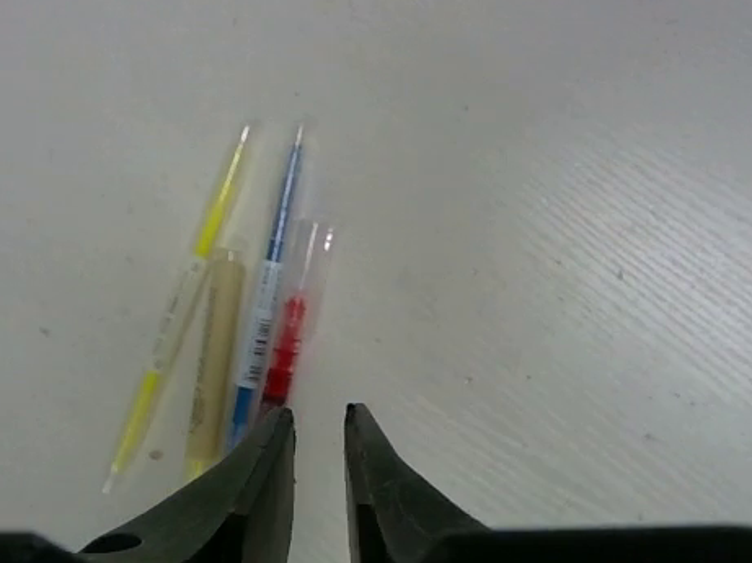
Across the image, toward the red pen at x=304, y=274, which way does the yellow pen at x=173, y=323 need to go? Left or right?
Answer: right
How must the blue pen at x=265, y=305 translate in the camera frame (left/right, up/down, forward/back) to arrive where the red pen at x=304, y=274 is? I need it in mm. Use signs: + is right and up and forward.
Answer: 15, 12, -2
